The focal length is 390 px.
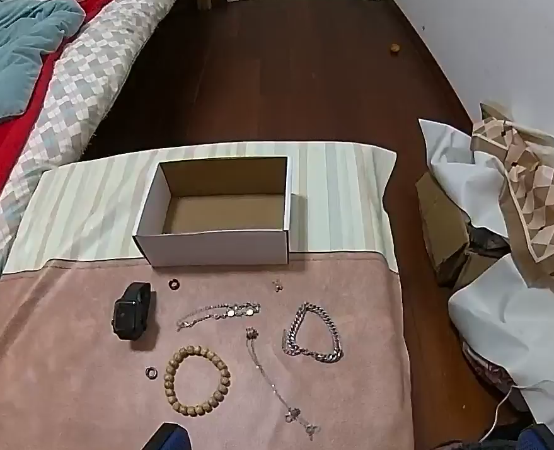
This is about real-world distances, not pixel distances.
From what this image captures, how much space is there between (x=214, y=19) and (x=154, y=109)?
913 mm

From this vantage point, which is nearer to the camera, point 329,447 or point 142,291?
point 329,447

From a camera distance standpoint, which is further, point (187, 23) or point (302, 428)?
point (187, 23)

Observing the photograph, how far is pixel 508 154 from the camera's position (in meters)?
0.866

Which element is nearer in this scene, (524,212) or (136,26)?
(524,212)

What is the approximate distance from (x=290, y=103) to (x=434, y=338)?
0.998m

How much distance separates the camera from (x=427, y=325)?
0.874m

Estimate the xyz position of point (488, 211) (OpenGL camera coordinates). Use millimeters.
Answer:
(494, 51, -828)

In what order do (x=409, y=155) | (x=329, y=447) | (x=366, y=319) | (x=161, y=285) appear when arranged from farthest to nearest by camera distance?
(x=409, y=155)
(x=161, y=285)
(x=366, y=319)
(x=329, y=447)

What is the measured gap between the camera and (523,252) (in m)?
0.705

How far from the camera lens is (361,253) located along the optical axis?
48.3 centimetres

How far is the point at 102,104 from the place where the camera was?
79.3 cm

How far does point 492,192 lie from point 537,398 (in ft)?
1.648

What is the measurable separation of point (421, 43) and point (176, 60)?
1149mm

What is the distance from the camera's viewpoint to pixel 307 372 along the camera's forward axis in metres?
0.395

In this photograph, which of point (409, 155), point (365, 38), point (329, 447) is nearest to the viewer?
point (329, 447)

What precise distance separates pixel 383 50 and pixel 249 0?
3.378 ft

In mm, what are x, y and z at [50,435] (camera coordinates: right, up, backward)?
(-290, -224, -361)

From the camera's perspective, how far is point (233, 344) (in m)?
0.420

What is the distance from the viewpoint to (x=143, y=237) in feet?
1.422

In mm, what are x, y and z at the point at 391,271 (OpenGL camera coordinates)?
(149, -60, -492)

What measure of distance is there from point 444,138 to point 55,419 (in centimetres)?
103.0

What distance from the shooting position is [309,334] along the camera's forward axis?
1.384ft
